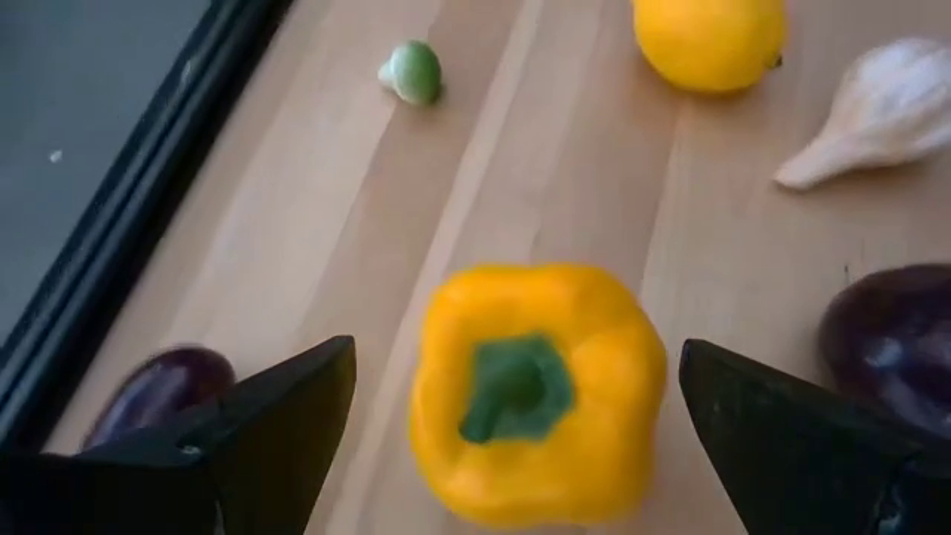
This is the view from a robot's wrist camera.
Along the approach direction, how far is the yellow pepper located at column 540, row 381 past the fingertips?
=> 0.7 centimetres
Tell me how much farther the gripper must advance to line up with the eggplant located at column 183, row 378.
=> 5.7 centimetres
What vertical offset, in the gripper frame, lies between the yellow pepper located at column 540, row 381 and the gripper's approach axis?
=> down 1.1 centimetres
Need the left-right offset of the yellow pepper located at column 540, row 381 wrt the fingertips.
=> right 0.5 centimetres
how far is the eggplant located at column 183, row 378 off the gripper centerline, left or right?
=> left 12.1 centimetres
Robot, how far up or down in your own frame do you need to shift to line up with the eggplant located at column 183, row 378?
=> down 4.3 centimetres
